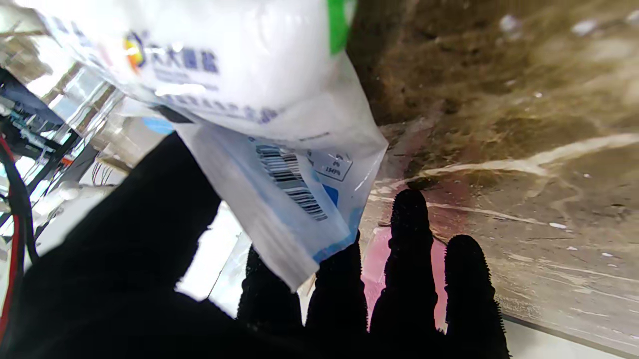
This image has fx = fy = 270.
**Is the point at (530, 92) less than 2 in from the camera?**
nope

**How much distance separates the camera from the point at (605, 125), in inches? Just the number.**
2.6

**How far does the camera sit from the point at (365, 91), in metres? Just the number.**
0.091

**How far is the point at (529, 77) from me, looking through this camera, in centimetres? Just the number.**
6.3

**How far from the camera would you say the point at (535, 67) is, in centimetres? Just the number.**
6.0

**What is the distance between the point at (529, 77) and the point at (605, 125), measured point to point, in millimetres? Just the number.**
24

